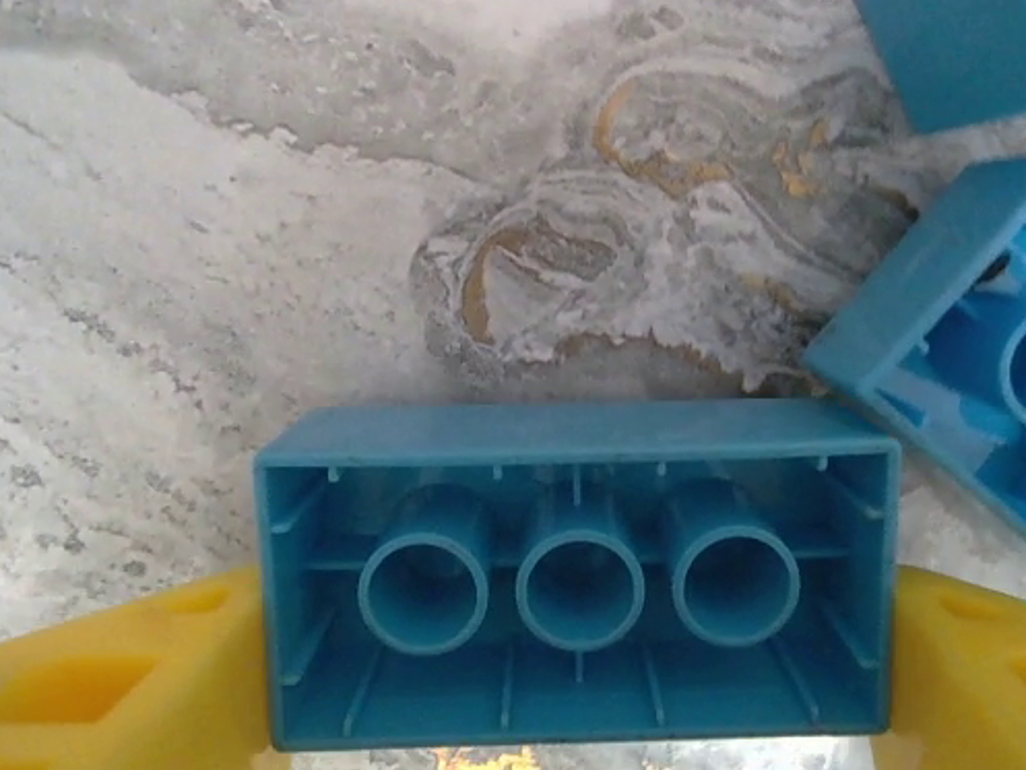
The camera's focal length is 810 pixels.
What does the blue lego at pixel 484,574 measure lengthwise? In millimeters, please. around 62 mm
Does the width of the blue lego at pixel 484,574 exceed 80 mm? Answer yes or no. no
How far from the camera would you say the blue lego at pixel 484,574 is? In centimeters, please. around 8.1 cm
